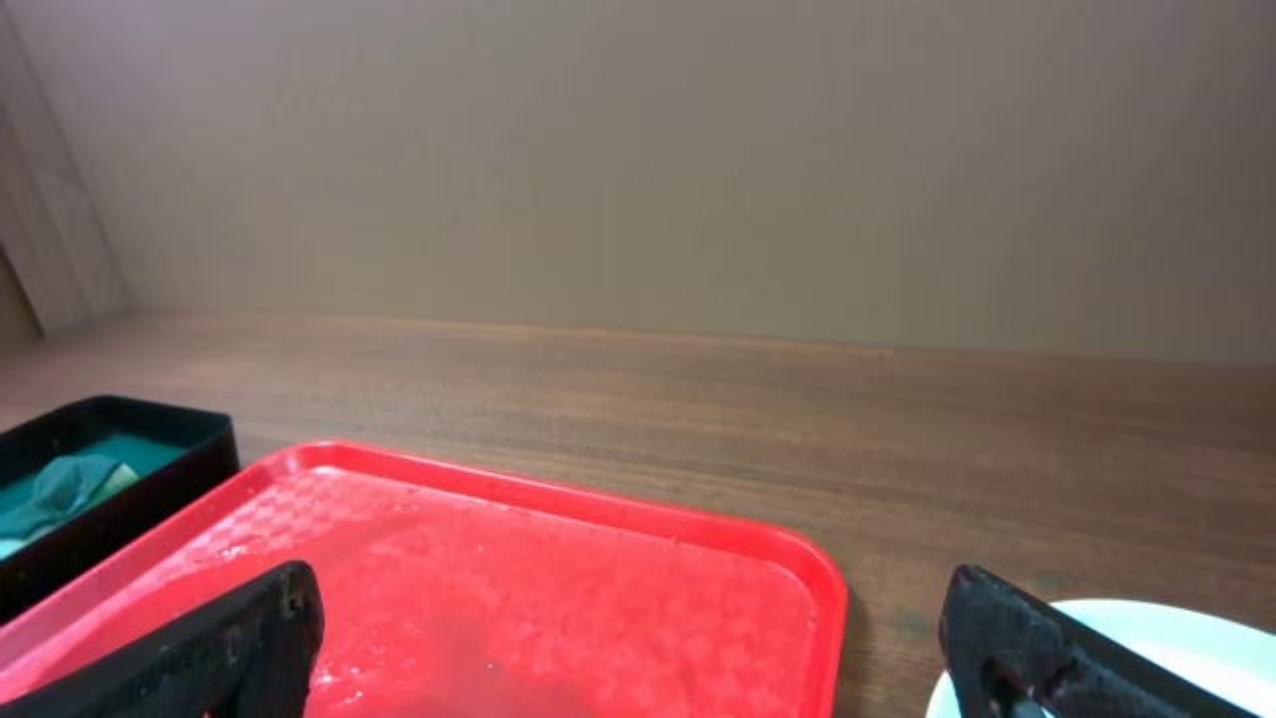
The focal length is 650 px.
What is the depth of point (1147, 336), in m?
0.535
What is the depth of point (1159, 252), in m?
0.507
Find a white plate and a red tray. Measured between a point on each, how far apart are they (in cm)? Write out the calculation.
White plate: pixel (1211, 649), depth ~ 25.9 cm
Red tray: pixel (533, 597), depth ~ 34.3 cm
Gap in the image plane ~ 28.6 cm
Depth gap = 34.3 - 25.9 = 8.4 cm
Straight-line distance = sqrt(gap in the image plane**2 + depth gap**2) = sqrt(28.6**2 + 8.4**2) = 29.8 cm
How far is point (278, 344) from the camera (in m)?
0.729
